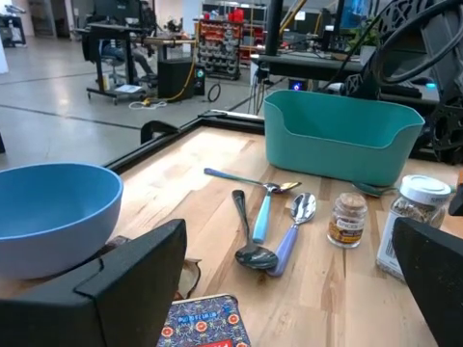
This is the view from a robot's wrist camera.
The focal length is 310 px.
**Jaw opening for the small spice jar located at column 346, row 226, in centimeters? A rough figure will do.**
4 cm

**Give me the range from the camera to the small spice jar located at column 346, row 226. Answer in centimeters. A rough figure will do.**
36 cm

